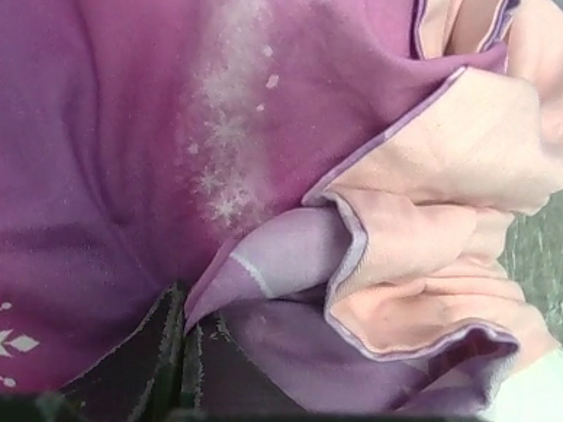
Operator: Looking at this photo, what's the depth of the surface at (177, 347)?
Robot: 4 inches.
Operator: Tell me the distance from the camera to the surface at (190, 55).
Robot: 5 inches.
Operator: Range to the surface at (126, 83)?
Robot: 6 inches.
